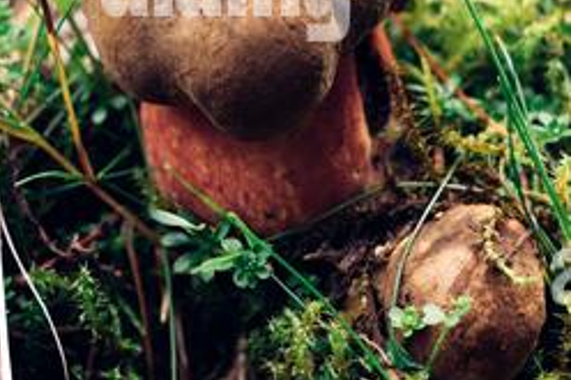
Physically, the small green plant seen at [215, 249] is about 26 millimeters in length.
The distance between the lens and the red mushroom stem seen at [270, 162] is 305 millimeters.
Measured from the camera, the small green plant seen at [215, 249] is 308 millimeters away.
